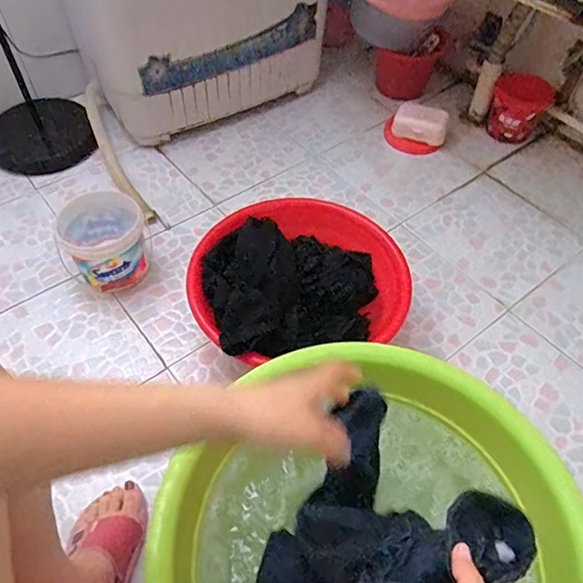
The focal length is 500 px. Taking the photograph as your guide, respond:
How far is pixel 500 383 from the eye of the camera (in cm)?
88.3

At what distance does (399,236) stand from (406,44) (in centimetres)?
55.7

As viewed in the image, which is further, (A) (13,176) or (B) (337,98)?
(B) (337,98)

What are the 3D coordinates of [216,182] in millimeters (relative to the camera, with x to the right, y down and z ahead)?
(-177, -255, 1180)

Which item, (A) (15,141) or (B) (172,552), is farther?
(A) (15,141)

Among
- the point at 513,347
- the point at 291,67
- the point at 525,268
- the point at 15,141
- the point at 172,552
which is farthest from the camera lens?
the point at 291,67

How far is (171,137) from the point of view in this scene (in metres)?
1.236

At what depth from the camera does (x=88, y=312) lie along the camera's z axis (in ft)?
3.093

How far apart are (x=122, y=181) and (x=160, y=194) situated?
0.297ft

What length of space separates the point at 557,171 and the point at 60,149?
119.6cm

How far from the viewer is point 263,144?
1237mm

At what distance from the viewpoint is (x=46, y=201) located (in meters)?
1.125

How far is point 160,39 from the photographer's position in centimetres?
106.5

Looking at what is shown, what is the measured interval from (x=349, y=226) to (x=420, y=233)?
0.744ft

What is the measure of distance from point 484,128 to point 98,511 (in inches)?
48.08

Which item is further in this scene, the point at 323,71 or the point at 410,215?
the point at 323,71

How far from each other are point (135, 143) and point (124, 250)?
44.1 centimetres

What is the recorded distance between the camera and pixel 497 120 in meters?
1.269

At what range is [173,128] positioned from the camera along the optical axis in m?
1.216

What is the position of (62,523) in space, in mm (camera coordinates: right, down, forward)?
(-326, 329, 715)

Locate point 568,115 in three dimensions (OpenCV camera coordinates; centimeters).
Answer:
(67.0, -42.5, 121.6)

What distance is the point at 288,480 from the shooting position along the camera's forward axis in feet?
2.140

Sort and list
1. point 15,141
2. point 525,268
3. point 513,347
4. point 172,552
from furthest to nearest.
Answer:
point 15,141 > point 525,268 > point 513,347 > point 172,552
